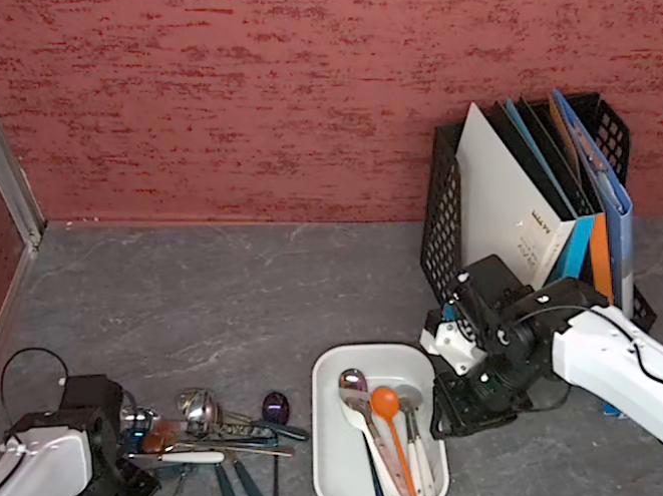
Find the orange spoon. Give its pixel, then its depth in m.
(384, 402), 0.996 m
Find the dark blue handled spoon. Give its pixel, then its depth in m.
(352, 382), 1.014 m
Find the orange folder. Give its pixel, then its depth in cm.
(601, 240), 87.4 cm
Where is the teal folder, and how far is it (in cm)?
(575, 229), 82.7 cm
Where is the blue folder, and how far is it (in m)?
(620, 208), 0.845 m
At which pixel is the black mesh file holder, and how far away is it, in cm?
(610, 119), 101.7 cm
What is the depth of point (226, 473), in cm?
94.5
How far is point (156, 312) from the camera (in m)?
1.116
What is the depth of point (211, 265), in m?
1.179
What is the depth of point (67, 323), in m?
1.103
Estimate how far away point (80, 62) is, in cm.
103.0
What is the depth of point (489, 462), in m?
0.960
